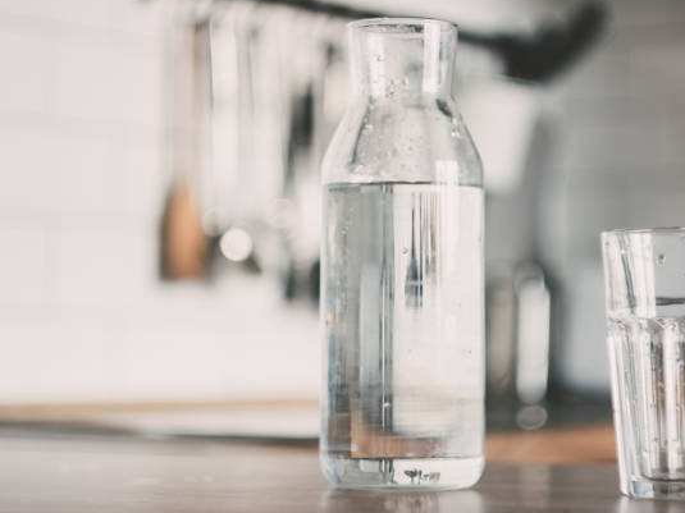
**Question:** Quick one: depth of the glass water bottle at <401, 271>?
**Answer:** 40.8 inches

**Question:** Camera distance of the glass base at <403, 472>?
**Answer:** 40.1 inches

**Question:** What is the depth value of the drinking glass at <684, 358>?
**Answer:** 39.9 inches

**Question:** Could you estimate how far point <442, 149> is from the camera?
**Answer:** 41.3 inches

**Question:** What's the distance from my viewpoint to the bottle mouth opening at <401, 26>?
**Answer:** 41.9 inches

**Question:** How far from the glass water bottle at <401, 271> is the drinking glass at <684, 358>?
**Answer:** 6.2 inches

**Question:** From the camera, how far is point <388, 32>?
**Answer:** 42.1 inches

